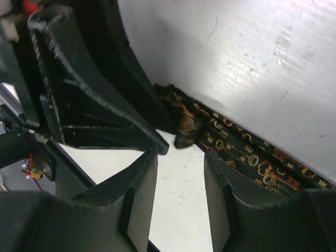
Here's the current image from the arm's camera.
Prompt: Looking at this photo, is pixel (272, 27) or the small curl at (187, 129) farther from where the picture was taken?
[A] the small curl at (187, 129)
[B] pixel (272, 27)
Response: A

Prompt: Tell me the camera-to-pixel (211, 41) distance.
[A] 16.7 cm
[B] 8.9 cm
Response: A

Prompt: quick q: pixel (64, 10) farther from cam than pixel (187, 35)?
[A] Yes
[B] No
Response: B

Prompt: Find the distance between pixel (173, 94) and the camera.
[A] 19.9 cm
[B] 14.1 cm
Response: A

